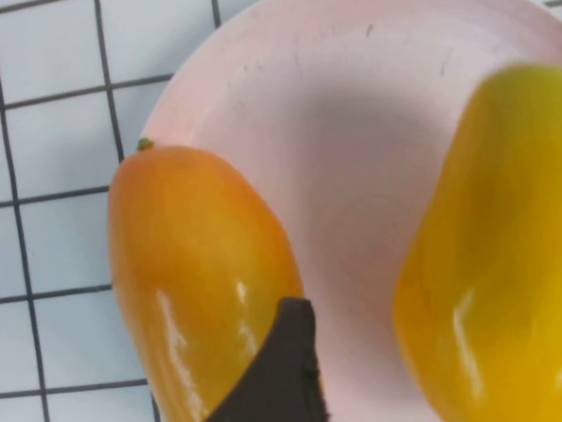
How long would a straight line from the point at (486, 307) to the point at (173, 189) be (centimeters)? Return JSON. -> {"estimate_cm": 9.5}
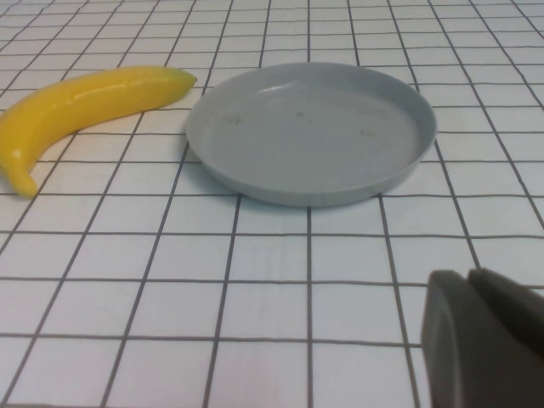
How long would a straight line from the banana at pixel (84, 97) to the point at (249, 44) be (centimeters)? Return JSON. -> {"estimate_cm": 22.3}
